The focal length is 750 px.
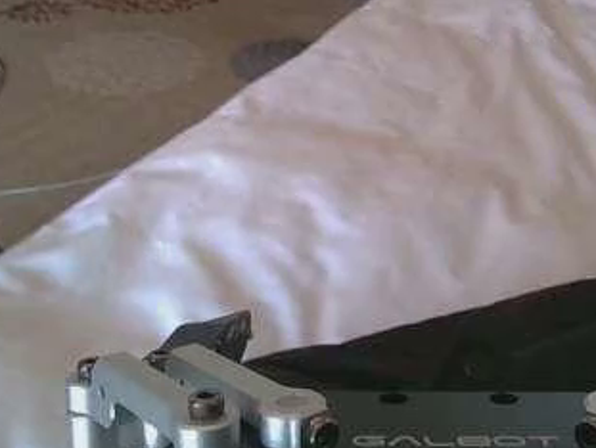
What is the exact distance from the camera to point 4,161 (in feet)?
5.948

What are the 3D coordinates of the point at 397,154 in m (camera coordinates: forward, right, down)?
(0.653, 0.088, -0.062)

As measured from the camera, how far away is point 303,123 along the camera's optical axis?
27.39 inches

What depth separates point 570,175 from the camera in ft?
2.077

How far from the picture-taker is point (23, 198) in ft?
5.573

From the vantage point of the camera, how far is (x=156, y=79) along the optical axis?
2.184m

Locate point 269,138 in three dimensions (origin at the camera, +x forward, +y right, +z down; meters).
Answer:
(0.670, -0.024, -0.076)

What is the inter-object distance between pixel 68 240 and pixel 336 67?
35.4cm

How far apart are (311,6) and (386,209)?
225.0 centimetres

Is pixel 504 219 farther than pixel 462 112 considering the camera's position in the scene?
No

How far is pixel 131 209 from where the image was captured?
60.5 cm

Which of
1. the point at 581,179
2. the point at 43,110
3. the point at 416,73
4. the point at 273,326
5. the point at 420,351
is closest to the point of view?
the point at 420,351

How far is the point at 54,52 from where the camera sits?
7.565 feet

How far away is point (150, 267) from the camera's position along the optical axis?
21.67 inches

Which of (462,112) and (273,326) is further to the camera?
(462,112)

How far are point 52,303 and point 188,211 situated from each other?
0.399 ft

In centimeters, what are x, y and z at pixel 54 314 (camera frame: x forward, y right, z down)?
(51.2, -15.4, 5.7)

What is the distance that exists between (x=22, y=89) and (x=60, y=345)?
1.787 m

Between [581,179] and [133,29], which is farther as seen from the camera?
[133,29]

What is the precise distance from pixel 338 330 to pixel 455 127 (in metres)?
0.289

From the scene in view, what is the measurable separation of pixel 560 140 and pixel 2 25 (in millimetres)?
2192

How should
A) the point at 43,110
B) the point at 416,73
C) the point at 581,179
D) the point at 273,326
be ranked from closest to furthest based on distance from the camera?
the point at 273,326, the point at 581,179, the point at 416,73, the point at 43,110

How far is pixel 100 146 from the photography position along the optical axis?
1880mm
